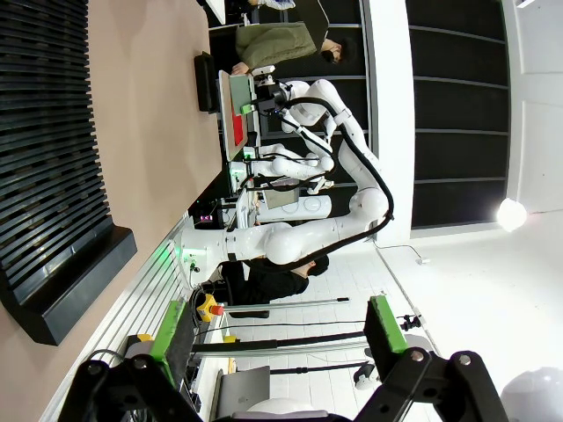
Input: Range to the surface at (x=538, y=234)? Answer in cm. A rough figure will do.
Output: 443
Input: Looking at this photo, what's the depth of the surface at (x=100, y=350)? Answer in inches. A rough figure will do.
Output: 20
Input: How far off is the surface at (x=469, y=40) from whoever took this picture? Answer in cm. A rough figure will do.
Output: 424
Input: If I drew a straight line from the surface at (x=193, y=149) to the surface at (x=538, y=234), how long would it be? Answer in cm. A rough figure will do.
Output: 612
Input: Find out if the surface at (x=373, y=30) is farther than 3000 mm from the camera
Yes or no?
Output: Yes.
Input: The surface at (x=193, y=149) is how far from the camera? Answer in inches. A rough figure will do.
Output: 31
